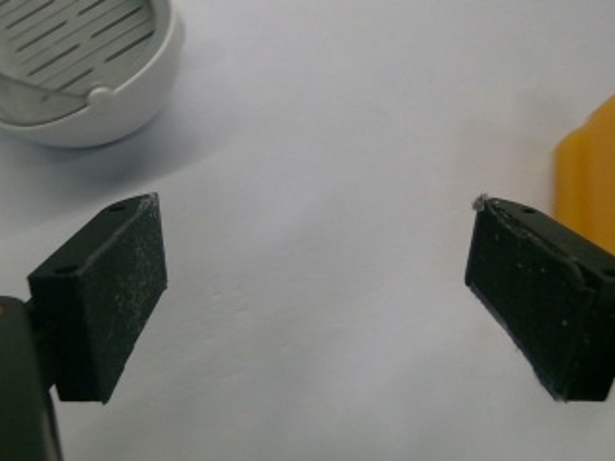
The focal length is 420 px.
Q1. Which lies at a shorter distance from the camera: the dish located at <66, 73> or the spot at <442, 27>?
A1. the dish located at <66, 73>

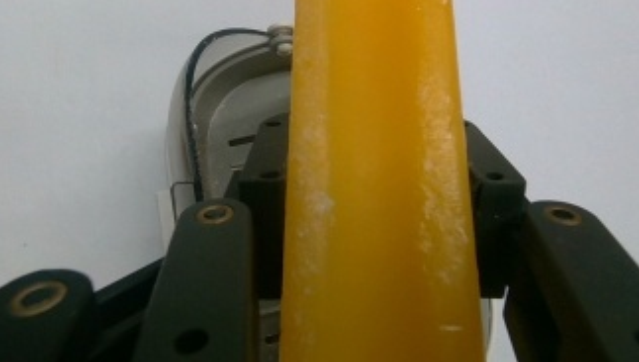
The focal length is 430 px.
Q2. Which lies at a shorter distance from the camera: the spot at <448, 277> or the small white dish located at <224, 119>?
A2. the spot at <448, 277>

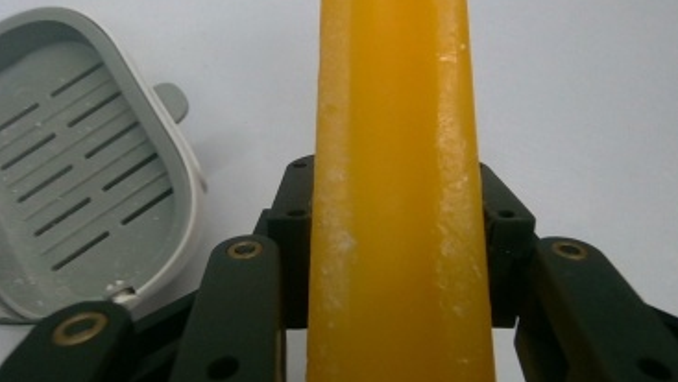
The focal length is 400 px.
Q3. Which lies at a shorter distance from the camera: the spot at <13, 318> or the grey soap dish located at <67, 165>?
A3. the spot at <13, 318>

